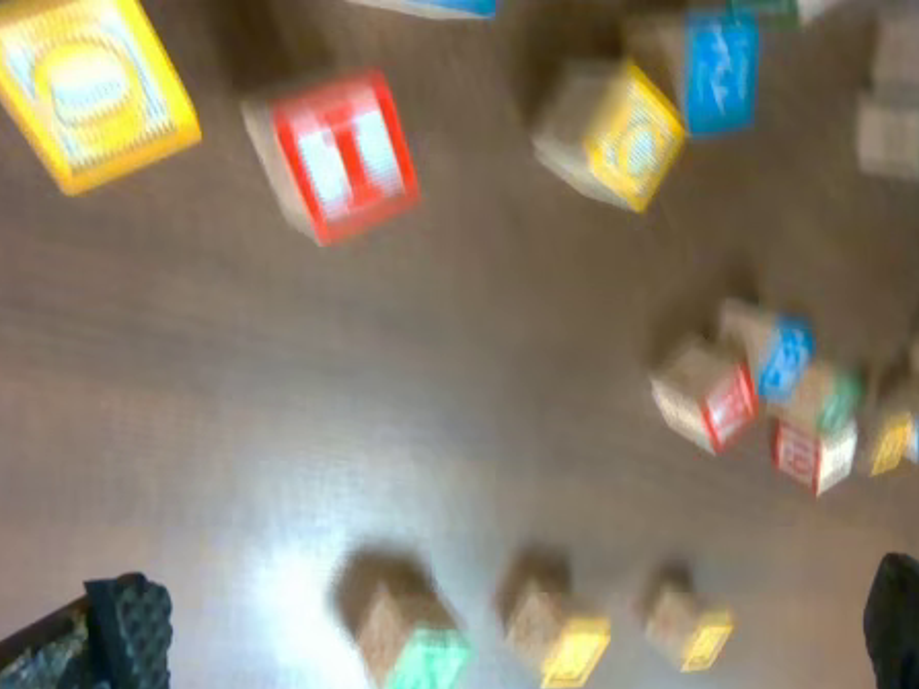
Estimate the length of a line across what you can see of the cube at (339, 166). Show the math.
True span ~ 3.3 cm
Edge pixels: (310, 89), (363, 229)
Span in the image = sqrt((363 - 310)**2 + (229 - 89)**2) = 150 px
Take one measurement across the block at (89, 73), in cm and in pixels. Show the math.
True span ~ 3.0 cm
Edge pixels: (12, 112), (157, 40)
Span in the image = sqrt((157 - 12)**2 + (112 - 40)**2) = 162 px
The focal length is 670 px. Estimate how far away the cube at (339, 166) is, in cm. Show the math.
Depth = focal length * true span / span in the image = 670 * 3.3 / 150 = 14.7 cm
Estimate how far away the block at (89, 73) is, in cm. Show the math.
Depth = focal length * true span / span in the image = 670 * 3.0 / 162 = 12.4 cm
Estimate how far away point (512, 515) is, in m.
0.282
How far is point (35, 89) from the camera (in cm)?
12.2
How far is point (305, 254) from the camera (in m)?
0.194
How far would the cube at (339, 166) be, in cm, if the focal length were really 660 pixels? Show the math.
Depth = focal length * true span / span in the image = 660 * 3.3 / 150 = 14.5 cm
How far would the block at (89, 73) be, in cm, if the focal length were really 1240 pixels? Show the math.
Depth = focal length * true span / span in the image = 1240 * 3.0 / 162 = 23.0 cm
